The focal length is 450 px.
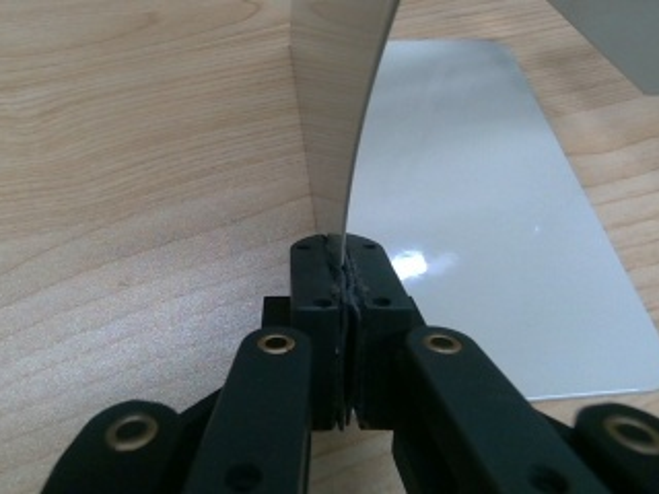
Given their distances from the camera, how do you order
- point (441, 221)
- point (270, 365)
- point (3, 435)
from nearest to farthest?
1. point (270, 365)
2. point (3, 435)
3. point (441, 221)

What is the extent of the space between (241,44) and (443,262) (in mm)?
111

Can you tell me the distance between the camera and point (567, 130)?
16.3 cm

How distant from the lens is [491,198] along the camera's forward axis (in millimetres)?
142

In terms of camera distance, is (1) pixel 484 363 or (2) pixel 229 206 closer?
(1) pixel 484 363

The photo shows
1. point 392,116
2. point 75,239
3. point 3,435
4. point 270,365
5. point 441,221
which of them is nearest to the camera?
point 270,365

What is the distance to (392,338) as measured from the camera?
0.248 ft

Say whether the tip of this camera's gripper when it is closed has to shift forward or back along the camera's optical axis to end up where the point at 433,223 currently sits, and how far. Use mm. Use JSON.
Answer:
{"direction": "forward", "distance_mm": 20}

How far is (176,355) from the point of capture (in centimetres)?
10.2

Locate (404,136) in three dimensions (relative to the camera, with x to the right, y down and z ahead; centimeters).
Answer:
(2.4, -3.7, 15.1)

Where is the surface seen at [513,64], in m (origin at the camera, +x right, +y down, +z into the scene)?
(0.071, -0.071, 0.180)

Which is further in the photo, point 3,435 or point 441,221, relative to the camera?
point 441,221

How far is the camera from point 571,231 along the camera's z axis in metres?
0.14

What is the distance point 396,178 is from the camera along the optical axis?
14.1 centimetres

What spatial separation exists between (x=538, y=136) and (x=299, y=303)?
0.12 metres

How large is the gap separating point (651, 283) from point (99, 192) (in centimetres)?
15.8

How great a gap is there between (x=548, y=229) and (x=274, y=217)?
0.266 ft

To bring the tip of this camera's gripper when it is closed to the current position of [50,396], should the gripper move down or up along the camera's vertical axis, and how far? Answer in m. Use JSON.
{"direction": "down", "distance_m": 0.025}

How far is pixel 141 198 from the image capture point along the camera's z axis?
4.87 inches

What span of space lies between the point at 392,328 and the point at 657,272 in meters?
0.10

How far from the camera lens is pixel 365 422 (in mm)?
77

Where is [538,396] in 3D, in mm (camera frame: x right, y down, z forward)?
(44, 32, 99)

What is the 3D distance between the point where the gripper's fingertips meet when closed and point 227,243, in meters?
0.03

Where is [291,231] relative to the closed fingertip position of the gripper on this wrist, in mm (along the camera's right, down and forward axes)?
(-10, -12, 11)

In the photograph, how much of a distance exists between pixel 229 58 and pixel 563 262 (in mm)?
129

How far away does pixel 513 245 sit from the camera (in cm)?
13.3
